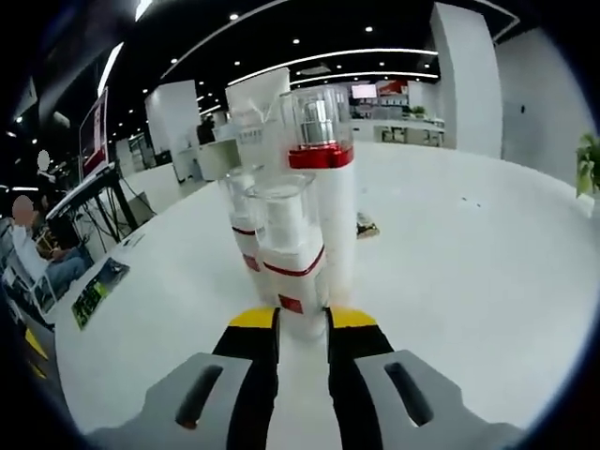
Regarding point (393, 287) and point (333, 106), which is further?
point (393, 287)

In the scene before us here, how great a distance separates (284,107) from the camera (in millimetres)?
112

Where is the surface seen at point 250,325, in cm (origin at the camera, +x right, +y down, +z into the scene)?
(-2.5, 5.1, 8.5)

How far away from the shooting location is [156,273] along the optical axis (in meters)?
0.247

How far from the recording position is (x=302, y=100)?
0.106m

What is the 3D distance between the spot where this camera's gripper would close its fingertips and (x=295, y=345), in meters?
0.056

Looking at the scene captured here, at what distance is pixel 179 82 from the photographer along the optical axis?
10.037 feet

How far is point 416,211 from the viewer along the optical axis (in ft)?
0.982

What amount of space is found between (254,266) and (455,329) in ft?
0.626

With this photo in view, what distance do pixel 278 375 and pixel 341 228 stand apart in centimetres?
12.6

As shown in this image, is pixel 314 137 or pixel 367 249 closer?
pixel 314 137

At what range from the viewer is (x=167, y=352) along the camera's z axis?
0.133m

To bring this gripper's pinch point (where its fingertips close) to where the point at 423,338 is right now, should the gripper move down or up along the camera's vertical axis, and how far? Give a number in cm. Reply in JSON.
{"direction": "down", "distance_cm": 4.6}

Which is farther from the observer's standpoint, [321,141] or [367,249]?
[367,249]

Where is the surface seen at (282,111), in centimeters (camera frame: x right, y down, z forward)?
(-1.2, -7.1, 11.3)

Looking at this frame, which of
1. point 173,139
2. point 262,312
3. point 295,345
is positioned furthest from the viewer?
point 173,139

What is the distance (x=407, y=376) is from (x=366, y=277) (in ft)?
0.539

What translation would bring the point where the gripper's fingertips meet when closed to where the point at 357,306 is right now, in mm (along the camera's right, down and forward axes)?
(42, 26, 46)

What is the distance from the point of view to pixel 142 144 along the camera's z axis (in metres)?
3.700

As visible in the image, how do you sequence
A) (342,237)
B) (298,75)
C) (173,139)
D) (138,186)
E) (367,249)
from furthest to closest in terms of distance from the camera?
(298,75)
(173,139)
(138,186)
(367,249)
(342,237)

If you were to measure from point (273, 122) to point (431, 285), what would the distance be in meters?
0.215

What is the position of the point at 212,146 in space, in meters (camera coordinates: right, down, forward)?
(-1.611, -1.354, 3.146)

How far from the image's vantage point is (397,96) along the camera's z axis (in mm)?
4077

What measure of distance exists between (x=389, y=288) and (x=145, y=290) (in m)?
0.325

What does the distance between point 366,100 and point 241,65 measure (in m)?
3.248

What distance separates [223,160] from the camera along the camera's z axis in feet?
11.143

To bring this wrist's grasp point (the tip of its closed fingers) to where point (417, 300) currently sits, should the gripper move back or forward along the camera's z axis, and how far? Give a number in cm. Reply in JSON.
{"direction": "forward", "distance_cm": 3.5}
